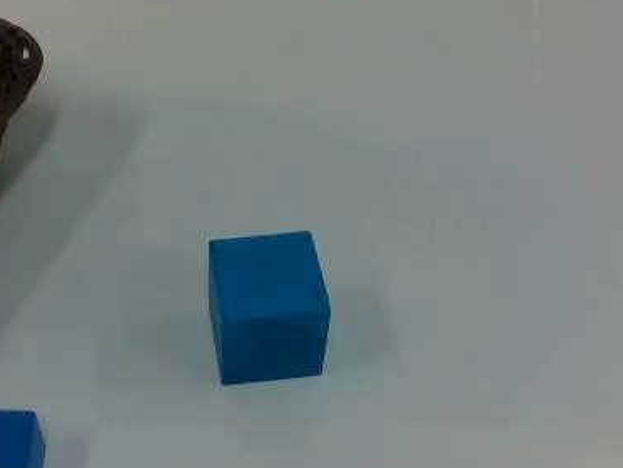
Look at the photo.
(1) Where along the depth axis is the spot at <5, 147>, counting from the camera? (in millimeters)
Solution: about 594mm
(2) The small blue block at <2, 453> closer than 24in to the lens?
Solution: yes
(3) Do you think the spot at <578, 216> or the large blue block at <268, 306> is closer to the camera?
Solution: the large blue block at <268, 306>
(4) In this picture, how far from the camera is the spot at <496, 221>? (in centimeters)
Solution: about 56.9cm
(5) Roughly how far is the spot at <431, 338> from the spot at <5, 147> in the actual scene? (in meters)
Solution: about 0.274m
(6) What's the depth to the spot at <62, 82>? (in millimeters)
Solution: about 642mm
